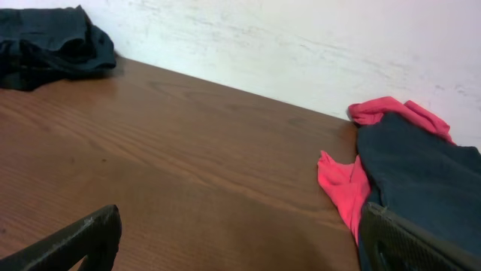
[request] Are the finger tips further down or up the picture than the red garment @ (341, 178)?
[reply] down
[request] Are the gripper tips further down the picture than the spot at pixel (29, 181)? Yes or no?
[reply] yes
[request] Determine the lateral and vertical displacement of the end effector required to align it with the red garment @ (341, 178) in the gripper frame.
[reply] 16.1 centimeters right and 15.0 centimeters down
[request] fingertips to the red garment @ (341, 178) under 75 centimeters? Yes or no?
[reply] yes
